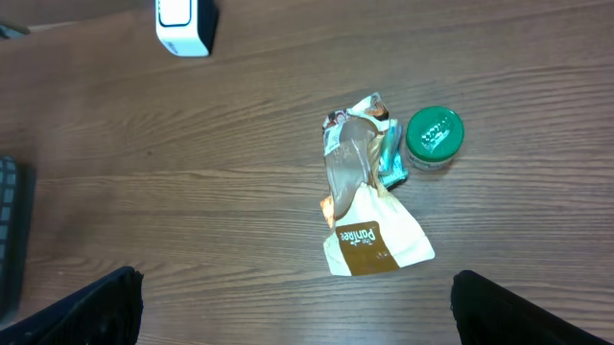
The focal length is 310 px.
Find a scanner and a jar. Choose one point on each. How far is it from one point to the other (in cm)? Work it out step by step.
Scanner: pixel (184, 23), depth ≈ 54.5 cm
Jar: pixel (434, 136), depth ≈ 36.9 cm
Gap in the image plane ≈ 42.6 cm
Depth gap = 54.5 − 36.9 = 17.6 cm
Straight-line distance = √(gap in the image plane² + depth gap²) = √(42.6² + 17.6²) = 46.1 cm
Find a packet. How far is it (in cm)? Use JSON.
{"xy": [377, 245], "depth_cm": 35.9}
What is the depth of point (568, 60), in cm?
41.8
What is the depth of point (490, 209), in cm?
41.1
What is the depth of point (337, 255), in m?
0.41
